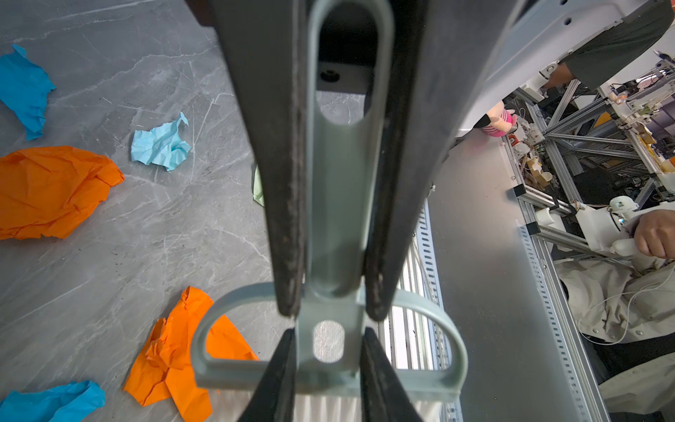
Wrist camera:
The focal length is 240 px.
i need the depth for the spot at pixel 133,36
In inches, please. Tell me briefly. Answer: 13.8in, roughly.
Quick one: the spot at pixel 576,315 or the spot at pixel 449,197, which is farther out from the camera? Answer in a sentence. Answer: The spot at pixel 576,315 lies farther out.
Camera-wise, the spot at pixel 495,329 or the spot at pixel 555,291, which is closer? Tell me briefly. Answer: Should be the spot at pixel 495,329.
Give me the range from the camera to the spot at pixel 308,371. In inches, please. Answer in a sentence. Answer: The spot at pixel 308,371 sits about 3.6in away.
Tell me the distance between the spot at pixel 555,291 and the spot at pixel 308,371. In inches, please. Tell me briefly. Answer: Around 30.8in, point to point.
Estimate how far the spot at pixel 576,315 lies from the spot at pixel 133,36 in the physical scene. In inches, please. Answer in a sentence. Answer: I'd say 45.3in.
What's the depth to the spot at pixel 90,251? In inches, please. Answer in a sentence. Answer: Its depth is about 9.6in.
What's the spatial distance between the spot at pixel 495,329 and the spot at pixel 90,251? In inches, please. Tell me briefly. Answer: Approximately 24.8in.
